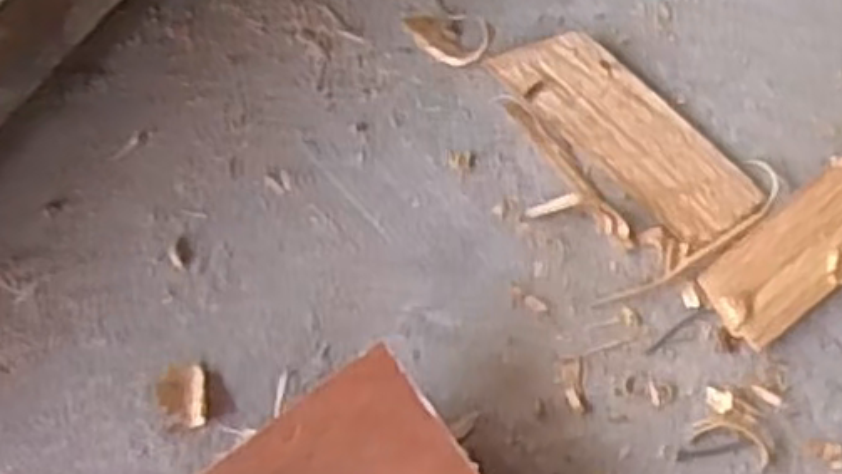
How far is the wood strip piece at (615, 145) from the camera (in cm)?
41.6
